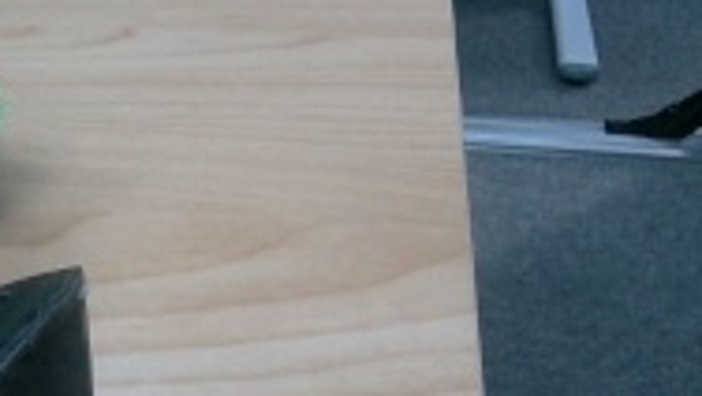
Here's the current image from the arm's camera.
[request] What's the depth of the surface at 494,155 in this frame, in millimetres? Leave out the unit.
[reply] 1302
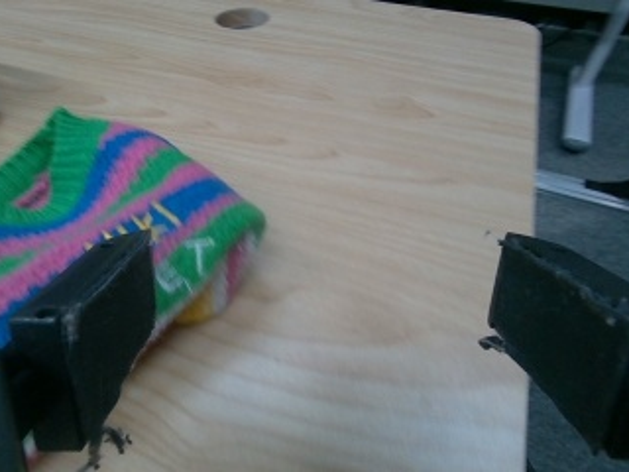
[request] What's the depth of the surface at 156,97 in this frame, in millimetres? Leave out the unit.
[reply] 290
